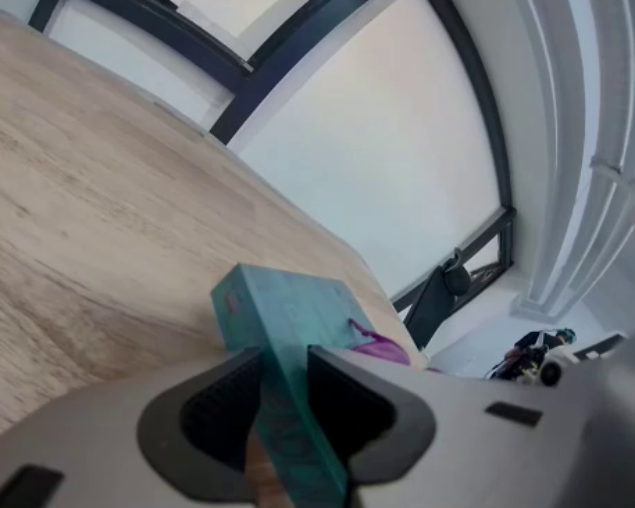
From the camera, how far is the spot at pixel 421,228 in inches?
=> 48.5 inches
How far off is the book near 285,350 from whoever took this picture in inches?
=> 4.4 inches
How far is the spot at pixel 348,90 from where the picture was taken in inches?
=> 26.5 inches
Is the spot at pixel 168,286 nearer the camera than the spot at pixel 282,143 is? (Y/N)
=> Y
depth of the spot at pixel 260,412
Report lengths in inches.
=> 4.0 inches
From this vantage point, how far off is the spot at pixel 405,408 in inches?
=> 2.2 inches
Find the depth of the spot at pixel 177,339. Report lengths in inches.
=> 3.6 inches
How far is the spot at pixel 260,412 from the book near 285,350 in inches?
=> 1.6 inches
